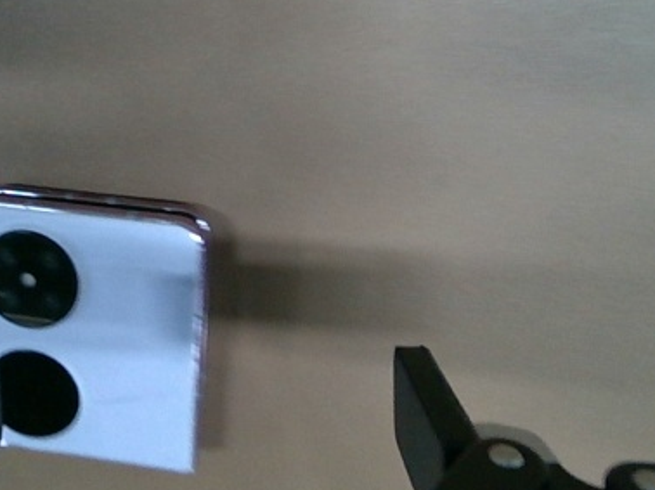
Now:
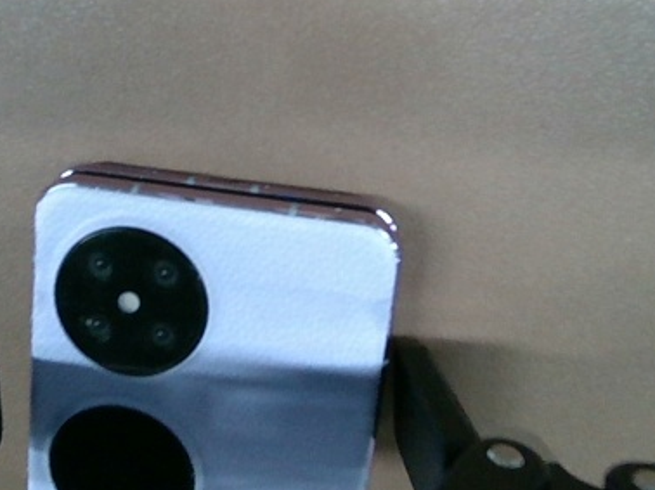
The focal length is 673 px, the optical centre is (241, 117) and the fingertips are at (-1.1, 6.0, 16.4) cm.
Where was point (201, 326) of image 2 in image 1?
[74, 293]
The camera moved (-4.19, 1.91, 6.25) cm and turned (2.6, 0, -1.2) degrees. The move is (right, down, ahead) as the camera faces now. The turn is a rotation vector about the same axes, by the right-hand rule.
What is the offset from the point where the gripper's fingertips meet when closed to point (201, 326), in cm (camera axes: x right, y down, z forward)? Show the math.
Match in image 1: (74, 293)
Lens distortion: small
With the camera's turn undone = (74, 293) rotated by (-2.6, 0, 1.2) degrees = (68, 322)
Disparity in x = 68 − 201 = -133 px
Pixels from centre = 68 − 241 = -173 px
Depth = (focal length × move right − pixels from centre × move ahead) / disparity = (673 × (-4.19) − (-173) × 6.25) / (-133) = (-2819.87 − (-1081.25)) / (-133) = -1738.62 / (-133) = 13.1 cm
Right of the camera = (x − centre x) × depth / focal length = (201 − 241) × 13.1 / 673 = -0.8 cm
Down from the camera = (y − centre y) × depth / focal length = (326 − 117) × 13.1 / 673 = 4.1 cm
Offset = (right, down, depth) − fingertips = (-0.8, 4.1, 13.1) − (-1.1, 6.0, 16.4) = (0.3, -1.9, -3.3) cm
Would closing now pinch that exact spot? no
